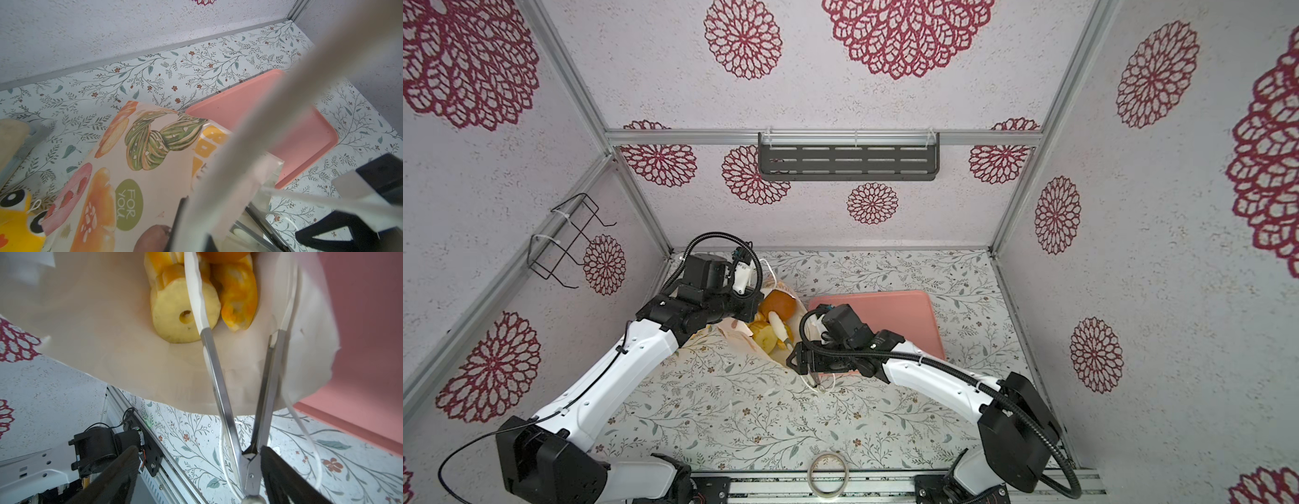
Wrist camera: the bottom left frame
The gripper needs to line up with the paper bag at pixel (x=98, y=356); what side-to-side move does that take?
A) left 91 millimetres
B) right 91 millimetres
A)
If the end effector wanted to touch the fake bread at pixel (x=183, y=315), how should it shift along each of its own axes?
A) left 18 millimetres, up 72 millimetres and forward 113 millimetres
B) left 18 millimetres, down 72 millimetres and forward 113 millimetres
A)
Report the distance the paper bag at pixel (x=98, y=356) lies ahead of the fingertips along the gripper's heading.
A) 60 millimetres
B) 166 millimetres
C) 100 millimetres
D) 36 millimetres
A)
